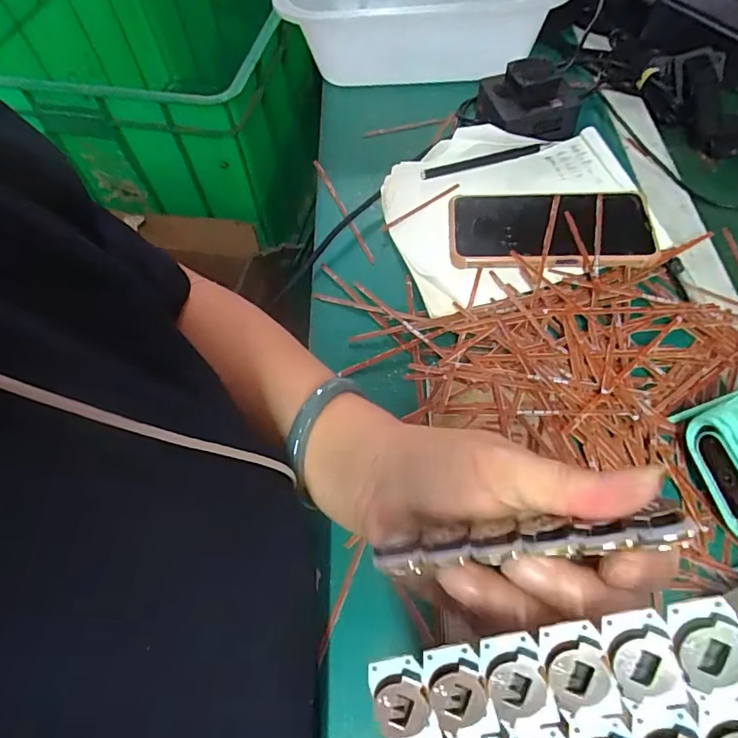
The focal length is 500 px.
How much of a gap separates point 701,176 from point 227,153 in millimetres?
578

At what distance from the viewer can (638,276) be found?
15.69 inches

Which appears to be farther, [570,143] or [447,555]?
[570,143]

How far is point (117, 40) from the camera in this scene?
3.730 feet

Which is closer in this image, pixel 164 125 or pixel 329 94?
pixel 329 94

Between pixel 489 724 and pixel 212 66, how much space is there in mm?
1401

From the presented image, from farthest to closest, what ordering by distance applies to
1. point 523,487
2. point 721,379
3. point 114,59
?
point 114,59
point 721,379
point 523,487

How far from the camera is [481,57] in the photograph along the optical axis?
0.513 m

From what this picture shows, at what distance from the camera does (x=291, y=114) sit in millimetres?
928

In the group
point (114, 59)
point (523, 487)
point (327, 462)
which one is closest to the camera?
point (523, 487)

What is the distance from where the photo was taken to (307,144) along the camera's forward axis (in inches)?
38.95

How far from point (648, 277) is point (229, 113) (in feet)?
1.748

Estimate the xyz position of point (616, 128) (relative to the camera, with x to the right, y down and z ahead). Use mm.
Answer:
(242, -234, 485)

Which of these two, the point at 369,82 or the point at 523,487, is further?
the point at 369,82

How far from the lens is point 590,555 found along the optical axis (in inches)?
6.69

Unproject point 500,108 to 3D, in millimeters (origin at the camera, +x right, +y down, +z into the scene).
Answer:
(125, -246, 472)

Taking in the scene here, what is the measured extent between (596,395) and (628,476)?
0.178 metres

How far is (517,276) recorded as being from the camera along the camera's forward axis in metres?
0.409

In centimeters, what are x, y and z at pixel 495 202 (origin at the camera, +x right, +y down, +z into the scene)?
(11.2, -14.6, 43.9)

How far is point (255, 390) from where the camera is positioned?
26.2 cm

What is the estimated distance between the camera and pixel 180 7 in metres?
1.127

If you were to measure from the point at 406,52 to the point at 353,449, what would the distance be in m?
0.455

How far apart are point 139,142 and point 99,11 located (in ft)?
2.151
